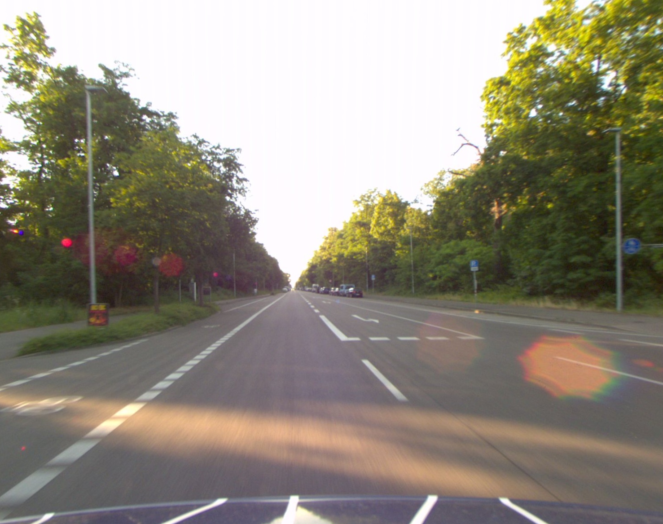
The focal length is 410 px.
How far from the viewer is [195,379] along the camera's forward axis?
7378mm

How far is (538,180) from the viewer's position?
24.8 meters

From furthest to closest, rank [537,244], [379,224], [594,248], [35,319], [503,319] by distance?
[379,224] → [537,244] → [594,248] → [503,319] → [35,319]

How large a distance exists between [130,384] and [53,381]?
1855mm

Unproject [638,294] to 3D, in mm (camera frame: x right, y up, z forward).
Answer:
(15619, -1771, 22509)

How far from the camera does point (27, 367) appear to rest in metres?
9.44

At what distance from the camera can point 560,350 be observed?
35.2 ft

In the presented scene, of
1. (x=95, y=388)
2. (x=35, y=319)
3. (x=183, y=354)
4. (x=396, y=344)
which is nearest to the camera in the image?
(x=95, y=388)

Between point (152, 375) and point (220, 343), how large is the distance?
4460mm

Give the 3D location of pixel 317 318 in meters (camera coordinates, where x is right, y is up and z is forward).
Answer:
(-0.80, -2.91, 20.61)

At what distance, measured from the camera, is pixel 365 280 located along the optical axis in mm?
77948

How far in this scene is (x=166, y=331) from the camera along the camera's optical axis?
15.8 m

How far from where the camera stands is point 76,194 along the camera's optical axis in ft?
81.0

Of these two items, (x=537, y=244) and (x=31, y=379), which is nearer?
(x=31, y=379)

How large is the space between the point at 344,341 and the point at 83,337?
8.01 meters

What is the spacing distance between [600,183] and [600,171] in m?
4.57

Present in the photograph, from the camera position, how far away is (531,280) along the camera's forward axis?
3137 centimetres

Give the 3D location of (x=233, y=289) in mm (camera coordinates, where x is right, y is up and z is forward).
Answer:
(-18635, -5266, 74955)

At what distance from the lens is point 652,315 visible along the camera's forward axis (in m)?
18.5

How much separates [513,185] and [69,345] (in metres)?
24.4

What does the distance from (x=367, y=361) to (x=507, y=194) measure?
20.4m

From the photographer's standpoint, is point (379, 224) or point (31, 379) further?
point (379, 224)

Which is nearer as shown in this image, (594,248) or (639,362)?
(639,362)
